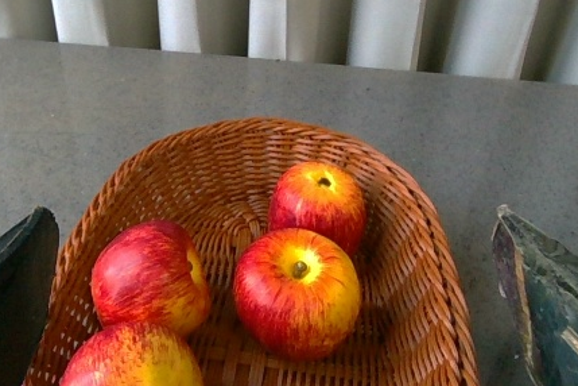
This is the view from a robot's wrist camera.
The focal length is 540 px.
| the apple basket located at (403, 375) left-right relation to gripper | right |
| the apple basket vertical displacement from end effector boresight, wrist camera (centimeters; positive means down) | 21.3 |
| depth at the apple basket (centimeters) | 30.5 |
